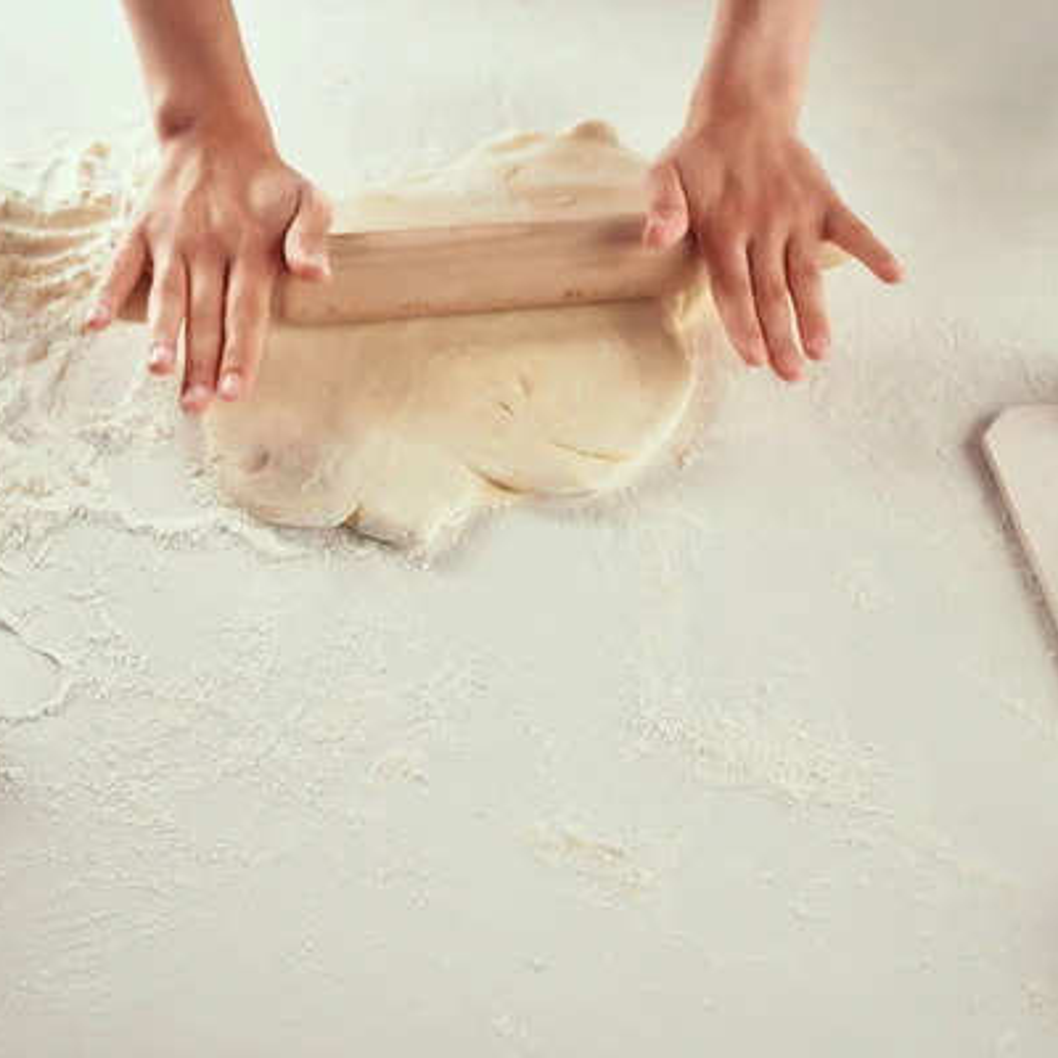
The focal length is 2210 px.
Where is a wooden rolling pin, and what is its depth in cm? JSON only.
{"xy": [477, 273], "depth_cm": 137.5}
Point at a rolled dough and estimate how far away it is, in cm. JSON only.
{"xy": [466, 371], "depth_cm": 137.8}
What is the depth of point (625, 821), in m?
1.218
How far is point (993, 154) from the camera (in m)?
1.589
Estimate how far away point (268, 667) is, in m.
1.279
